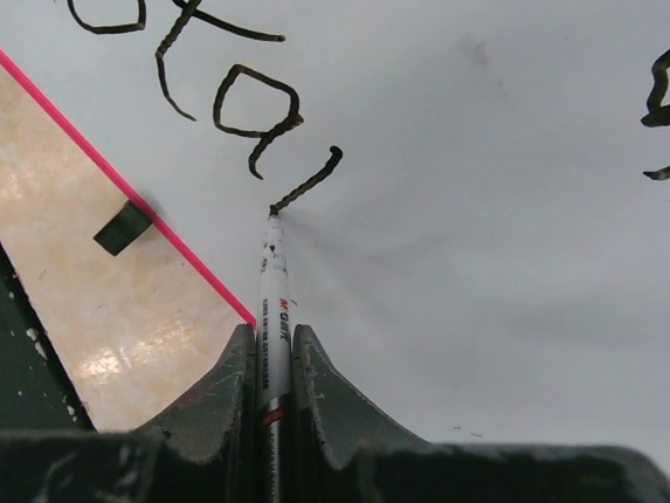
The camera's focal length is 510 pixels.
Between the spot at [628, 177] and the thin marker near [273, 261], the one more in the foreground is the spot at [628, 177].
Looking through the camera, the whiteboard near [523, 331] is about 175 mm away.
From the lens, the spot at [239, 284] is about 222 mm away.
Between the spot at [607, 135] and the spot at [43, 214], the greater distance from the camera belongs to the spot at [43, 214].
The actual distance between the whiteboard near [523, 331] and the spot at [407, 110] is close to 85 mm.
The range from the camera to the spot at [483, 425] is 214 mm.
